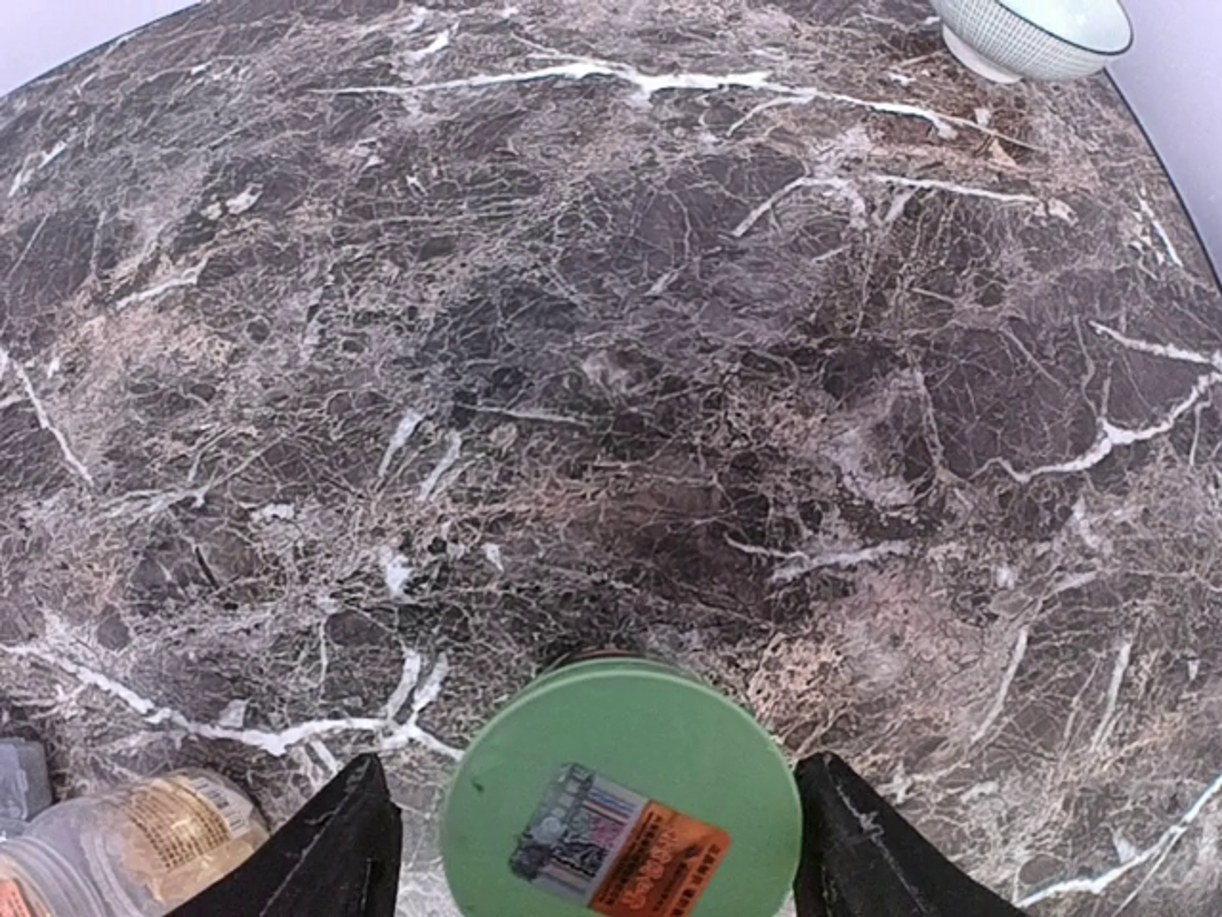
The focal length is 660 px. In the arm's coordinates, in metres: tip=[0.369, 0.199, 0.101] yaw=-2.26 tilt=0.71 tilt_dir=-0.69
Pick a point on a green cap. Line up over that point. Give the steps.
Green cap: at (621, 765)
Going straight down, the gripper lands at: (595, 792)
Offset right in the picture ≈ 0.003 m
Offset up in the picture ≈ 0.007 m
Picture right, in the arm's axes = (cos(yaw), sin(yaw)) = (cos(-2.26), sin(-2.26)) = (-0.636, -0.772)
Picture up, in the arm's axes = (-sin(yaw), cos(yaw)) = (0.772, -0.636)
Move = offset right × picture right + offset up × picture up = 0.003 × (-0.636, -0.772) + 0.007 × (0.772, -0.636) = (0.003, -0.007) m
New position = tip + move = (0.369, 0.199) + (0.003, -0.007) = (0.372, 0.192) m
Length of the move = √(0.003² + (-0.007)²) = 0.008 m
Lined up before moving (within 0.02 m)? 0.008 < 0.02, so yes
